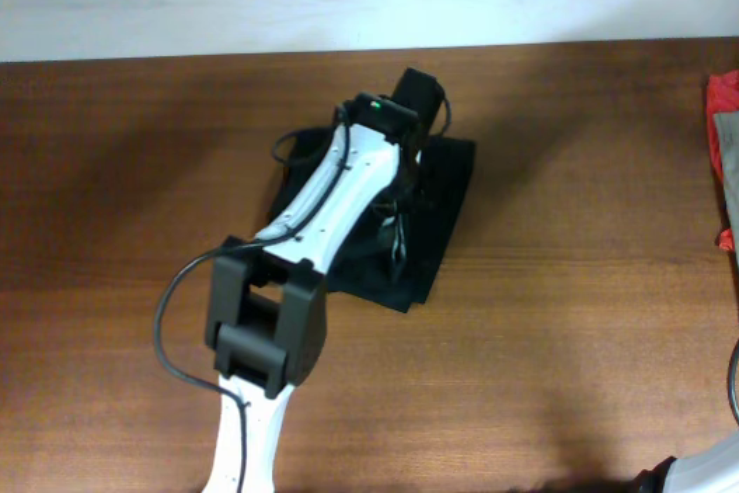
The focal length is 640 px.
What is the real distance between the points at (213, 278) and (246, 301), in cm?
4.8
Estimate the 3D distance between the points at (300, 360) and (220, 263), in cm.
10.5
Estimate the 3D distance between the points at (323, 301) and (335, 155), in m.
0.148
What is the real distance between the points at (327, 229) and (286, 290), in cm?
7.0
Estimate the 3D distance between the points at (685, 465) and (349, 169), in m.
0.463
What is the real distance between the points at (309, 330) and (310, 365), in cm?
6.2
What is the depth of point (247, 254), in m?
0.524
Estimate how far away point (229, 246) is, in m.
0.527
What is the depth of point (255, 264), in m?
0.551
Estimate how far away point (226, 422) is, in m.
0.603
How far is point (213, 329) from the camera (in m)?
0.552
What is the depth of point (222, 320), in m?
0.545
